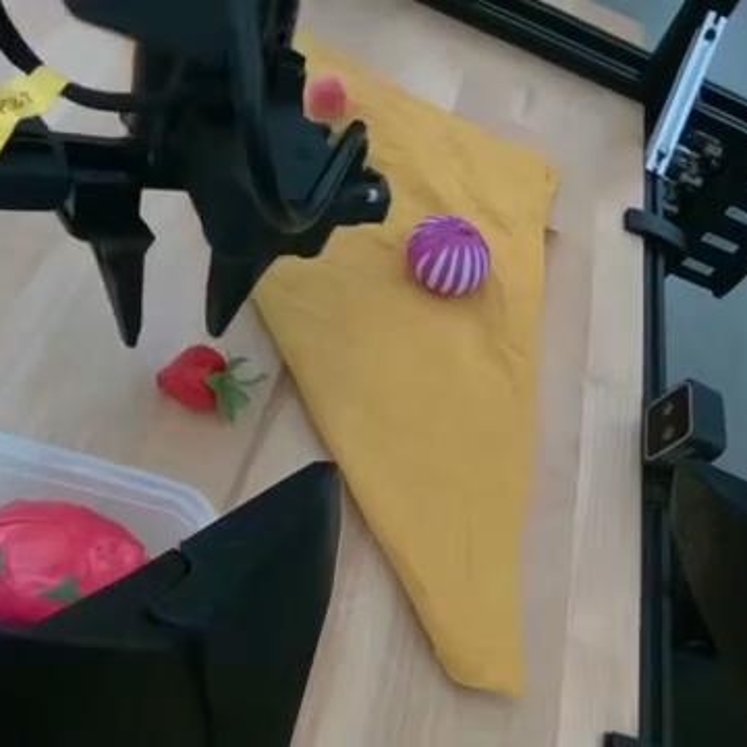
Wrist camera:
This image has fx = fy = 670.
Is the target, the red toy strawberry at pixel <200, 382>, left or right of where the fingers are? left
What's the remaining forward stroke to the red toy strawberry at pixel <200, 382>? 8.4 in
